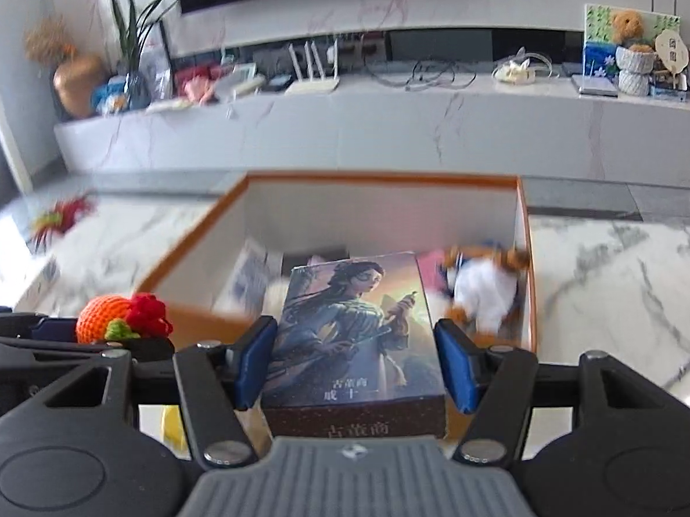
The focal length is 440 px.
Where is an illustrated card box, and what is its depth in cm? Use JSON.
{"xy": [356, 368], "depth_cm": 11.6}
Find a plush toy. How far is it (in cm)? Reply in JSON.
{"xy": [481, 273], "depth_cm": 31.4}
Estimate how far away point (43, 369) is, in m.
0.105
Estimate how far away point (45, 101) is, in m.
2.022
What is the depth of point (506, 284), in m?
0.308
